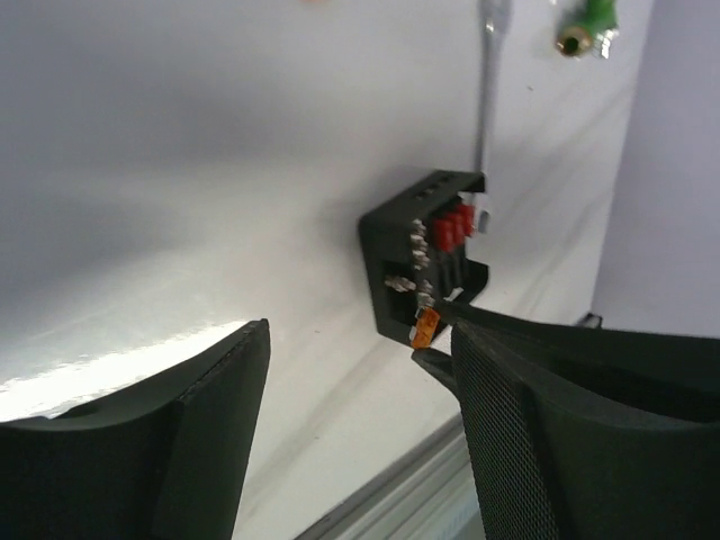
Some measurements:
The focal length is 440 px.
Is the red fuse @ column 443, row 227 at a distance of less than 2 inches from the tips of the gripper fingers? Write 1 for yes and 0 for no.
0

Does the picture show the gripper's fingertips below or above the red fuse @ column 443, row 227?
below

